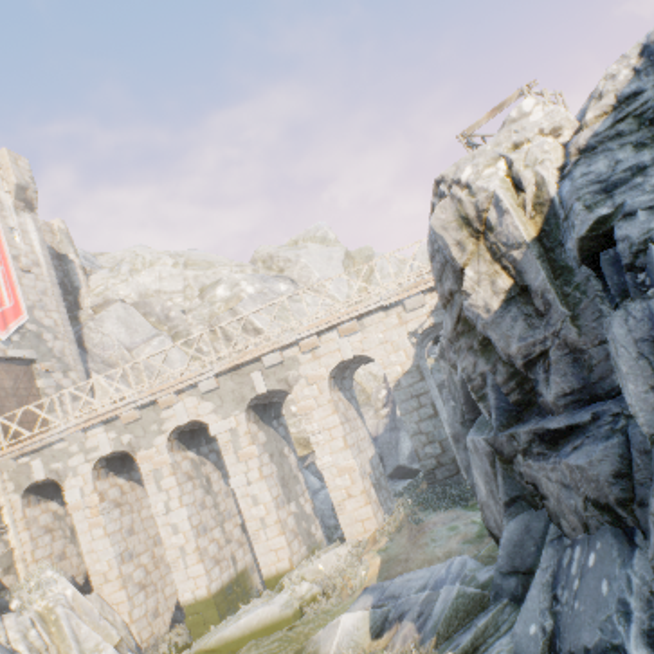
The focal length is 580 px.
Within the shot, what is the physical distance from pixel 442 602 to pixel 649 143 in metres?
7.58

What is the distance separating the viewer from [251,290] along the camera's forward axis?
39113 millimetres

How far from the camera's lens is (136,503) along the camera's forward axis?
71.9 ft

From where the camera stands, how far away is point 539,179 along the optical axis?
8.13m

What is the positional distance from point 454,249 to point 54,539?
1939 cm

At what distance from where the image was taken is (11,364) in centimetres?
2414

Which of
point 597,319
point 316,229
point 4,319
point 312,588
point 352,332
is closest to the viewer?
point 597,319

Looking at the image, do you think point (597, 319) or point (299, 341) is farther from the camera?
point (299, 341)

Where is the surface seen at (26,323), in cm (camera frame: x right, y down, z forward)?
(-1309, -13, 2562)

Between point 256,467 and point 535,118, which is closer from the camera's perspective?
point 535,118

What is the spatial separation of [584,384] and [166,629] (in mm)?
18603

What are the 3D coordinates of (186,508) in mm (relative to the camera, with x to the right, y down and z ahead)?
(-4639, 6075, 19219)

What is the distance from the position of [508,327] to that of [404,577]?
6.51 m

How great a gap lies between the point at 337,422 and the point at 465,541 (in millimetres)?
6373

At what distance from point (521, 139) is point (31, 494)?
811 inches

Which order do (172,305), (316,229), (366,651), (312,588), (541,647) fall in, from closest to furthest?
(541,647), (366,651), (312,588), (172,305), (316,229)

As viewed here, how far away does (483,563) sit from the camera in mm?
11454

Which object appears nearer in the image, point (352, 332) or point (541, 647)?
point (541, 647)

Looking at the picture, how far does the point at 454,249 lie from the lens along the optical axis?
9.72 meters

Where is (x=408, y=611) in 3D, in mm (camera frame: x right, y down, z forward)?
(1482, 5151, 10265)

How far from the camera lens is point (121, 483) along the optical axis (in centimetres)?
2158

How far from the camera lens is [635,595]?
615 cm

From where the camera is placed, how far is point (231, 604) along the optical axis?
19617 mm
